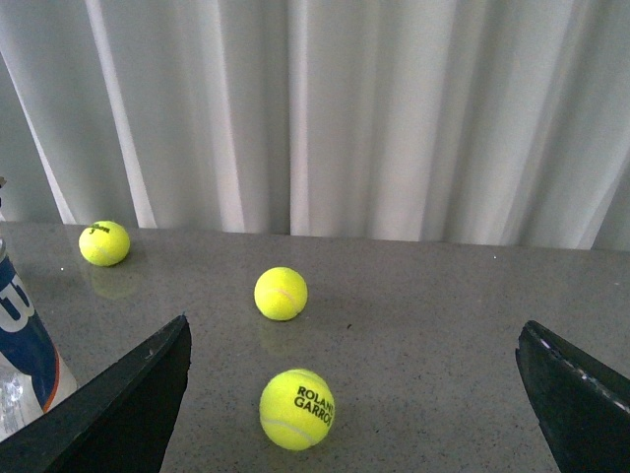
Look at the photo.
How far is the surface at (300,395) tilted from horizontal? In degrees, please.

Approximately 27°.

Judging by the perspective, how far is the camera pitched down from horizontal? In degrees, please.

Approximately 28°.

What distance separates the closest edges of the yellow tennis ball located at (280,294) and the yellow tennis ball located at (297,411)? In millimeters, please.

Approximately 133 millimetres.

